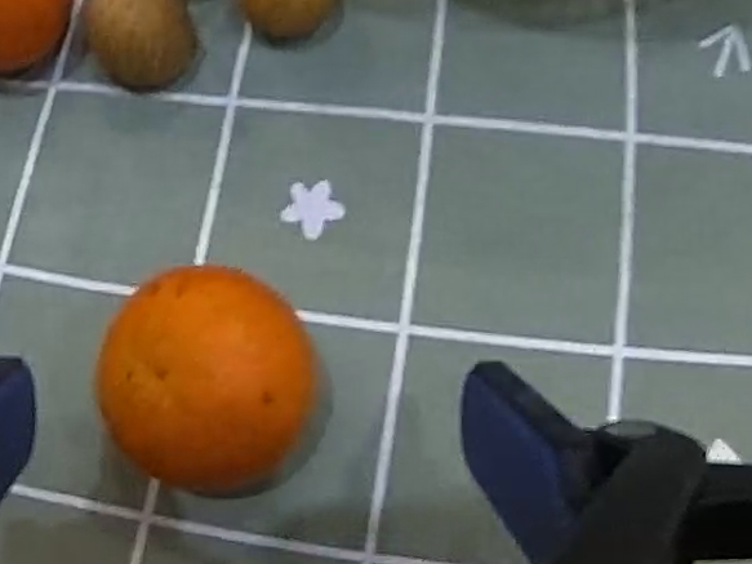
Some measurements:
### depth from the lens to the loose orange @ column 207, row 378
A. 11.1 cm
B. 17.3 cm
B

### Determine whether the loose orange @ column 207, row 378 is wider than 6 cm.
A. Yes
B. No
B

